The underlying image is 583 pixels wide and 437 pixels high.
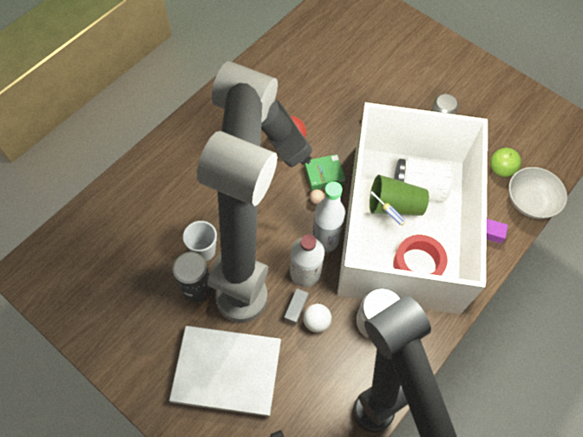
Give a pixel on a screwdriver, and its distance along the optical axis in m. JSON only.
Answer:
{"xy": [392, 212], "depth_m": 1.246}

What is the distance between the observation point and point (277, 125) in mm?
1123

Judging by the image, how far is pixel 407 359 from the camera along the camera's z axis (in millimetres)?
781

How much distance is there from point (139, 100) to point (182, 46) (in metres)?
0.325

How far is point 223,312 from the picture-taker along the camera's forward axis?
1.235m

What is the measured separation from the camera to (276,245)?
133.7cm

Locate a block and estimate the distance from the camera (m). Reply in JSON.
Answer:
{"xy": [296, 307], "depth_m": 1.246}

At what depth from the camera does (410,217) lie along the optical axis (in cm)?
137.1

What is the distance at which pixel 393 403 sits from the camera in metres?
1.021

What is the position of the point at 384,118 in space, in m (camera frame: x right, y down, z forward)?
(0.204, -0.219, 1.329)

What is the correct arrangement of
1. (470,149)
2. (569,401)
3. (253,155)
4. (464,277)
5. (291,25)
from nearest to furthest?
(253,155) → (464,277) → (470,149) → (291,25) → (569,401)

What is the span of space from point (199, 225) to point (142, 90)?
139.3 cm

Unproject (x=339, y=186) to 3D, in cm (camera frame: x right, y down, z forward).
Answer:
(9.0, -5.9, 114.0)

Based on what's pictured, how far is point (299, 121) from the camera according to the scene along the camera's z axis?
1405mm

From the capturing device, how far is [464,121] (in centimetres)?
129.7

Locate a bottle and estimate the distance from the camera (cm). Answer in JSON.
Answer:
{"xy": [306, 261], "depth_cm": 118.5}

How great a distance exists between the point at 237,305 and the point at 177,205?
0.293m

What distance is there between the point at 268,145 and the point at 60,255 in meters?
0.531

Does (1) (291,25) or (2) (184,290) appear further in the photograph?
(1) (291,25)

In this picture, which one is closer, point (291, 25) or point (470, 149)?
point (470, 149)
